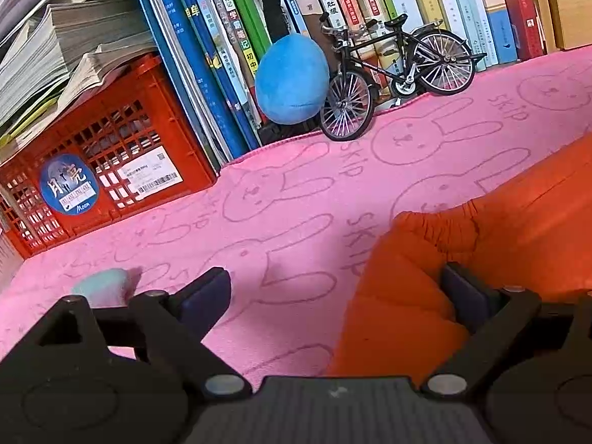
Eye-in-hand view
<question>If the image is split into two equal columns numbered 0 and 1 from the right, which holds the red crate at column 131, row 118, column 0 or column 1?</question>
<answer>column 1</answer>
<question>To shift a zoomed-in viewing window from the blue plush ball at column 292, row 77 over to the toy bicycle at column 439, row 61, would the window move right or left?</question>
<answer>right</answer>
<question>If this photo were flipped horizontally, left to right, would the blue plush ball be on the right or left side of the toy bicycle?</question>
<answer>right</answer>
